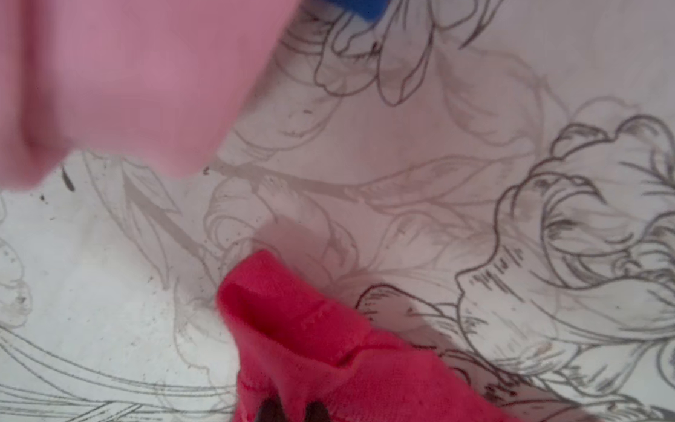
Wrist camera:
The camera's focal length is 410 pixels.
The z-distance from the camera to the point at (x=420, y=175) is 9.7 centimetres.
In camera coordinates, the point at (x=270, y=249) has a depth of 10.1 centimetres.
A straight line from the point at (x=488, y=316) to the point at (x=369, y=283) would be 3.0 centimetres long.
